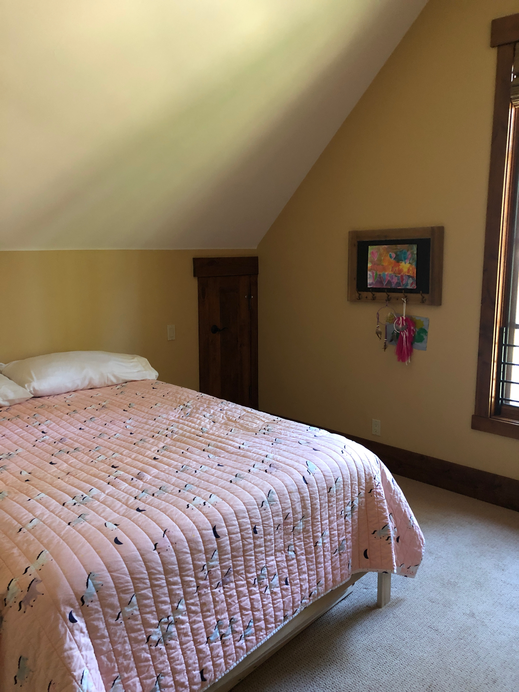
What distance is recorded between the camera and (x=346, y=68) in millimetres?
3096

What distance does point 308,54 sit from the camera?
2758mm

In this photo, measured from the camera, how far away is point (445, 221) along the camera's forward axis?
3150 millimetres

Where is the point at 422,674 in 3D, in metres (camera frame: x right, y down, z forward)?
(0.57, 1.14, 1.92)

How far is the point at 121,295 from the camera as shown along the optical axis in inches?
139

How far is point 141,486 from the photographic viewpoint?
181cm

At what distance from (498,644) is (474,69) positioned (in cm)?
273

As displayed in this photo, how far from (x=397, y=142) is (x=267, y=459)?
7.30 feet

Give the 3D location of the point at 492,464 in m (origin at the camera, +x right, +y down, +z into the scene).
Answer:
(1.30, 0.66, 3.10)

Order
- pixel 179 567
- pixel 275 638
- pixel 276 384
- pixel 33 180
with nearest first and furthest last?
pixel 179 567, pixel 275 638, pixel 33 180, pixel 276 384

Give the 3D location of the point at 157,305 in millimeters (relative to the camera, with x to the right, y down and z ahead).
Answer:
(-682, -274, 3723)

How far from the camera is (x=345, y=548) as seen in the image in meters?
2.04

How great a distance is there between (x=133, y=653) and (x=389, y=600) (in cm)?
128

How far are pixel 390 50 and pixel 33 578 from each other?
324 centimetres

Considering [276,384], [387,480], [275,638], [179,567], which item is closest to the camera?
[179,567]

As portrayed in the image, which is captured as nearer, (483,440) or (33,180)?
(33,180)

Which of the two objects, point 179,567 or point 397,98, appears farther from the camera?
point 397,98

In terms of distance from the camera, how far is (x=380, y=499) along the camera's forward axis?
212 centimetres

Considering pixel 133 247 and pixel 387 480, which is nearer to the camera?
pixel 387 480

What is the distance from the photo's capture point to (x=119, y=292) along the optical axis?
11.5 feet

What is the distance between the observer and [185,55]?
235 centimetres

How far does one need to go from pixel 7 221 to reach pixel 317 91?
1.81m

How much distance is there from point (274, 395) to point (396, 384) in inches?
44.0
